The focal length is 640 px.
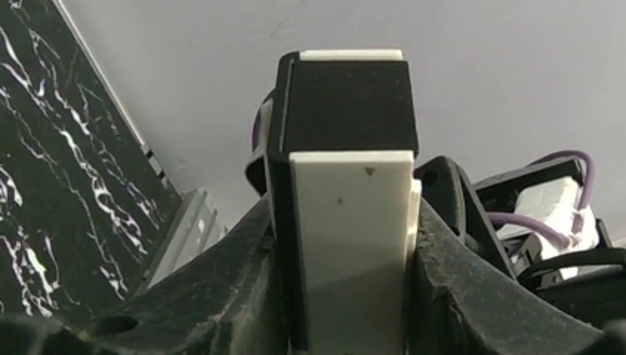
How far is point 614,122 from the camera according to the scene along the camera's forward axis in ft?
2.487

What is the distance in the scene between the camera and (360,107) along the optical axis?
0.102 meters

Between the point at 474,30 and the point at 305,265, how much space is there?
65.6 centimetres

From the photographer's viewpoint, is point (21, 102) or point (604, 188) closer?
point (21, 102)

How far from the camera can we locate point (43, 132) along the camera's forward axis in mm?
565

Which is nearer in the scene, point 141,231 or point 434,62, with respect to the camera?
point 141,231

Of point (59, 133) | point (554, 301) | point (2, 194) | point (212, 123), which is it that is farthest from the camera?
point (212, 123)

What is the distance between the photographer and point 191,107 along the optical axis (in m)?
0.782

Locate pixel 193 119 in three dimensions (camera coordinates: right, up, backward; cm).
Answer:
(-14.4, 7.2, -79.0)

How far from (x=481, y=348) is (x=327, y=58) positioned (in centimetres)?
6.3

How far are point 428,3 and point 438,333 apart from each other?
26.31 inches

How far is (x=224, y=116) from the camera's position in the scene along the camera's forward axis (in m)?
0.786

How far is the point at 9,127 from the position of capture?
1.719ft

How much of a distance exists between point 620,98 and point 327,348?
732 mm

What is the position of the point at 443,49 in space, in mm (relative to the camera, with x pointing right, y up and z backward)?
(152, 149, -726)

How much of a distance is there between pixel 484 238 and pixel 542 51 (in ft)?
1.782

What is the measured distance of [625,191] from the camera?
807 mm

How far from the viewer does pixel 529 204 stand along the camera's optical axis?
0.517 m

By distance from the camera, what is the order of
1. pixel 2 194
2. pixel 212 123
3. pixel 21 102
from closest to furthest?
pixel 2 194
pixel 21 102
pixel 212 123

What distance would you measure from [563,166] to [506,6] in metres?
0.232

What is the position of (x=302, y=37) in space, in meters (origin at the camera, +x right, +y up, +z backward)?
(-0.010, 0.161, -0.730)

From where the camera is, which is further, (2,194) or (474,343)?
(2,194)

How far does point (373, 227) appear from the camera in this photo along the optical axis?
103mm
